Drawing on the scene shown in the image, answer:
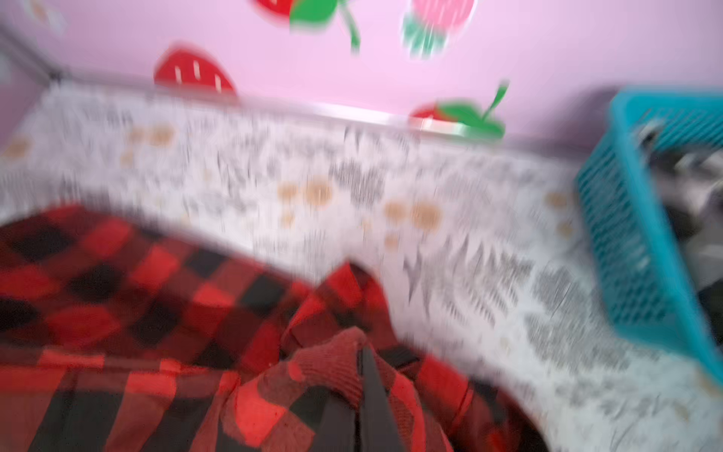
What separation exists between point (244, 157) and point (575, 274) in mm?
461

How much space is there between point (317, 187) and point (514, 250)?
0.878 ft

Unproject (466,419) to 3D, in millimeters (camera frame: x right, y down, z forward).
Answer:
(93, 159, 216)

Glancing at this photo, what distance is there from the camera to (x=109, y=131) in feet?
1.308

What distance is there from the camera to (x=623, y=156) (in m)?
0.242

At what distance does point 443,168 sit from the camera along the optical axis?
0.362 metres

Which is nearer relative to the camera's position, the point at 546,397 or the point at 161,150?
the point at 546,397

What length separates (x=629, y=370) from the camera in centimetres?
26.9

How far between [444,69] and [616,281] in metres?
0.298

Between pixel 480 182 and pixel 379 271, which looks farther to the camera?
pixel 480 182

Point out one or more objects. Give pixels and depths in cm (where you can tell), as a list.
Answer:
- shirt (156, 297): 29.2 cm
- teal mesh basket (625, 234)

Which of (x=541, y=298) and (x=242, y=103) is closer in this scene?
(x=541, y=298)

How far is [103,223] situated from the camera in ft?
1.094

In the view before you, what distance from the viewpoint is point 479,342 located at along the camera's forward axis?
28.2 cm

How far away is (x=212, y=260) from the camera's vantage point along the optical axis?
0.317m

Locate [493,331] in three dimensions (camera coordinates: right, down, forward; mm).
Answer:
(153, 117, 286)

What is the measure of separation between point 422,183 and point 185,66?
0.412 m

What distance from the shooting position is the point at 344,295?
0.283 m
